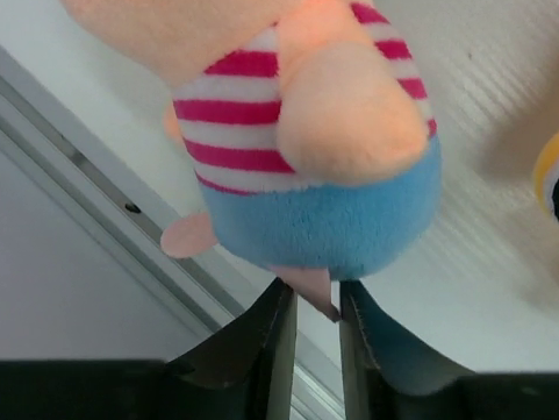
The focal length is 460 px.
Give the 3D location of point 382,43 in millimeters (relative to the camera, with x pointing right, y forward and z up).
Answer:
(22, 97, 35)

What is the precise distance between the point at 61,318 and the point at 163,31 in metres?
0.180

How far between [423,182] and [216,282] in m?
0.143

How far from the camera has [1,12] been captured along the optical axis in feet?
0.736

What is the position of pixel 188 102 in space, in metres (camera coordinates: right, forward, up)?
(-0.020, 0.103, 0.024)

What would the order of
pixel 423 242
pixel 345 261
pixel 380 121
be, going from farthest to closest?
pixel 423 242, pixel 345 261, pixel 380 121

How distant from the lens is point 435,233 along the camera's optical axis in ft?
0.603

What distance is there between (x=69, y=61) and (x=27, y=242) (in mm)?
97

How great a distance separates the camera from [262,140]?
0.326 feet

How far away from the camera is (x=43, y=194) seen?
0.885 ft

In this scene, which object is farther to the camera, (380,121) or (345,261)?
(345,261)

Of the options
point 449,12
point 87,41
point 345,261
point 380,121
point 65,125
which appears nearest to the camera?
point 380,121

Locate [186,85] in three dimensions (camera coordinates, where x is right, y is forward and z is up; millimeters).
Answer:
(-20, 101, 27)

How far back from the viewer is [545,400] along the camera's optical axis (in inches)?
1.18

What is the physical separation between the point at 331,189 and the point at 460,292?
117 millimetres

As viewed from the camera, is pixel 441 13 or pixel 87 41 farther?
pixel 87 41

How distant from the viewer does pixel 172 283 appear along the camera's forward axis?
241 mm

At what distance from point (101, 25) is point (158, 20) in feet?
0.054

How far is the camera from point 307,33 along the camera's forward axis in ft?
0.297

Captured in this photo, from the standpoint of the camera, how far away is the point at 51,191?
0.880 ft

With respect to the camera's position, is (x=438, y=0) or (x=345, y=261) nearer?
(x=345, y=261)

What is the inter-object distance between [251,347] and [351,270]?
0.115 feet

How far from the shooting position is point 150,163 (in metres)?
0.218
